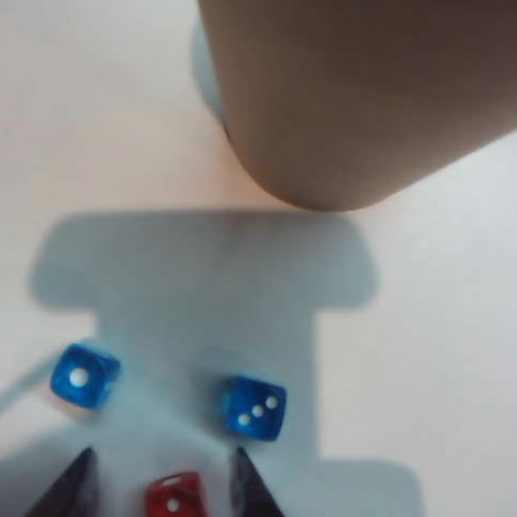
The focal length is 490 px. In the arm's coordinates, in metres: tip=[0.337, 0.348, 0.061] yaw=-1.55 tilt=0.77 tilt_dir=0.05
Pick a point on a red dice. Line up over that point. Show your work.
Red dice: pixel (175, 495)
Going straight down, the gripper lands at: (175, 433)
Gap right in the image: about 0.001 m
Gap up in the image: about -0.013 m
Image right, in the arm's axes = (cos(yaw), sin(yaw)) = (cos(-1.55), sin(-1.55)) = (0.021, -1.000)
Image up, in the arm's axes = (-sin(yaw), cos(yaw)) = (1.000, 0.021)
Move = gap right * image right + gap up * image up = 0.001 * (0.021, -1.000) + (-0.013) * (1.000, 0.021) = (-0.013, -0.001) m
Goal = tip + move = (0.337, 0.348) + (-0.013, -0.001) = (0.324, 0.347) m
Length of the move = sqrt((-0.013)^2 + (-0.001)^2) = 0.013 m
Lined up already (within 0.02 m)? 0.013 < 0.02, so yes
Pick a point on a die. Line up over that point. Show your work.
Die: pixel (86, 371)
Going straight down, the gripper lands at: (175, 433)
Gap right in the image: about -0.019 m
Gap up in the image: about 0.013 m
Image right, in the arm's axes = (cos(yaw), sin(yaw)) = (cos(-1.55), sin(-1.55)) = (0.021, -1.000)
Image up, in the arm's axes = (-sin(yaw), cos(yaw)) = (1.000, 0.021)
Move = gap right * image right + gap up * image up = -0.019 * (0.021, -1.000) + 0.013 * (1.000, 0.021) = (0.013, 0.019) m
Goal = tip + move = (0.337, 0.348) + (0.013, 0.019) = (0.350, 0.367) m
Length of the move = sqrt(0.013^2 + 0.019^2) = 0.023 m
Lined up already (within 0.02 m)? 0.023 >= 0.02, so no
